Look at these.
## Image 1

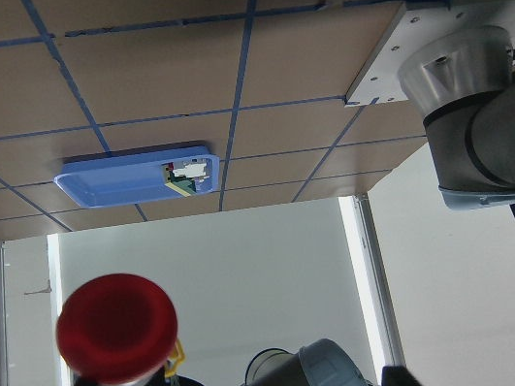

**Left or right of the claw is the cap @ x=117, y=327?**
Left.

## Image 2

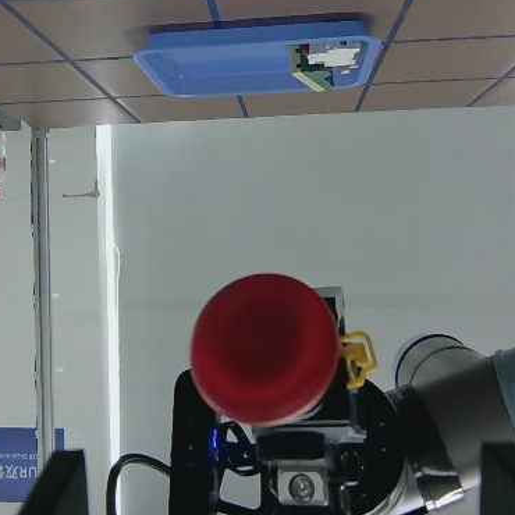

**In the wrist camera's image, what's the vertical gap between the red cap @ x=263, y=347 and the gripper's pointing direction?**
Around 1.2 cm up, I think.

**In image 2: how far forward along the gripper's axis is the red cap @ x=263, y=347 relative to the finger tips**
Approximately 5.3 cm.

